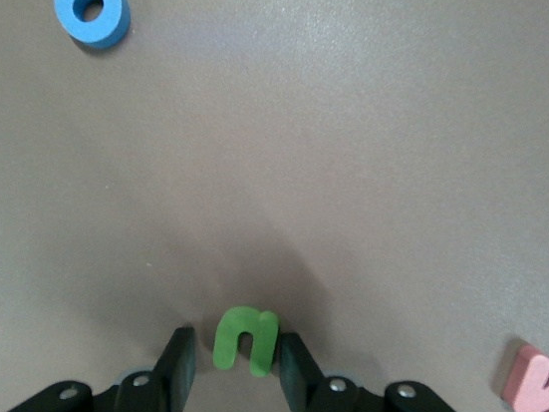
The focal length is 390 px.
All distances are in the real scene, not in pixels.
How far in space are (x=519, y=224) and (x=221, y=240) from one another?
11.3 centimetres

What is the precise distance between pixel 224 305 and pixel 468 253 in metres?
0.096

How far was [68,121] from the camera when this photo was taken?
0.488 feet

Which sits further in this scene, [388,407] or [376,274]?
[376,274]

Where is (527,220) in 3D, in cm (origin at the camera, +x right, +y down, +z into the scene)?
(9.5, 0.6, 14.4)

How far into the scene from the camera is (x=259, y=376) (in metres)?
0.154

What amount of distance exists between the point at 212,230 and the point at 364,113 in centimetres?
7.3

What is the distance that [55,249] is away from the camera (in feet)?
0.504

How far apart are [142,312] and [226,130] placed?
8.0cm

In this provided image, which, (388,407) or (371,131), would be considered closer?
(388,407)

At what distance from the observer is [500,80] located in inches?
5.54

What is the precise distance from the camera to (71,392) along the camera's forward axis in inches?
4.13

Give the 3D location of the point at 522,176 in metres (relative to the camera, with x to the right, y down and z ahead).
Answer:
(0.092, -0.011, 0.143)

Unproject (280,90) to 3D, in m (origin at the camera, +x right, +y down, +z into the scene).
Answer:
(0.002, -0.043, 0.144)

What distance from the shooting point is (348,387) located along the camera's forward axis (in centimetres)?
11.5

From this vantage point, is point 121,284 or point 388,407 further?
point 121,284

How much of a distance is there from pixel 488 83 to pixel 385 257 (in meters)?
0.074

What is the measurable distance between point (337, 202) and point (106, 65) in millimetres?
102

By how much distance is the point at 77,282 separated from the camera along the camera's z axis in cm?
15.4

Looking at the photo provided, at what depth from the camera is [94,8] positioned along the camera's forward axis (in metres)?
0.144

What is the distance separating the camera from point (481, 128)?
5.60 inches
